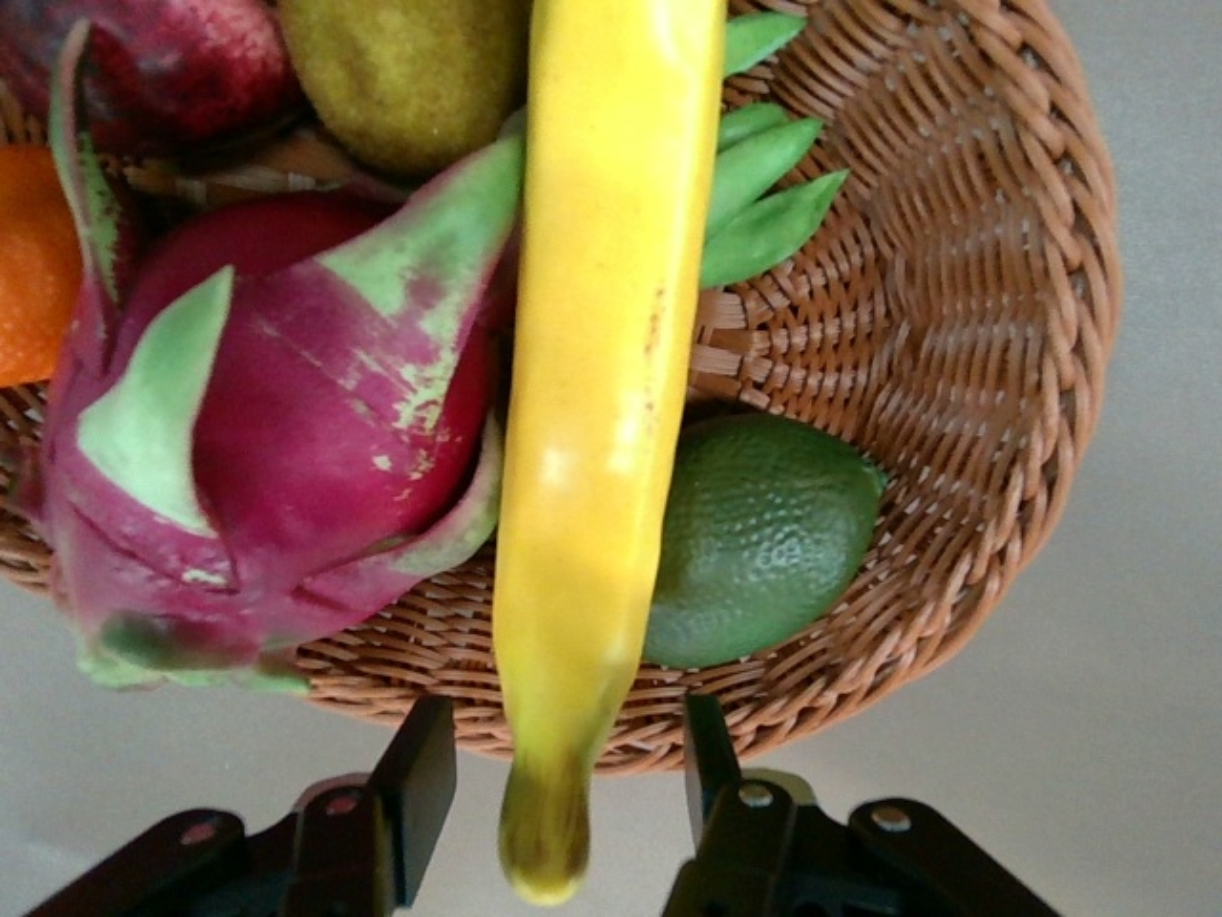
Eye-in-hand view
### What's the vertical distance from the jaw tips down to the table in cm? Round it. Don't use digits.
eleven centimetres

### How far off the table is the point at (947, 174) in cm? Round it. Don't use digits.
five centimetres

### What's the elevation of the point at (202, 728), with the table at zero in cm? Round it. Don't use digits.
zero centimetres

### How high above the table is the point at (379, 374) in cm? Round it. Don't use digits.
ten centimetres

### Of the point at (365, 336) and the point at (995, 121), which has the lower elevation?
the point at (995, 121)

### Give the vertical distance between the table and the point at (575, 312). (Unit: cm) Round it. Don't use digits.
nine centimetres

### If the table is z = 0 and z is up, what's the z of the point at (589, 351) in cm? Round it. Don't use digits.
nine centimetres

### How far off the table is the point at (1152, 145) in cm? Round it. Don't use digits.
zero centimetres

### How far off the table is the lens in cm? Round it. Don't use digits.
twenty-four centimetres

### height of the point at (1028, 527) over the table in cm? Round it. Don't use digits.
seven centimetres

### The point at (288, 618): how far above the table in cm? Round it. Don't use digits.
eleven centimetres

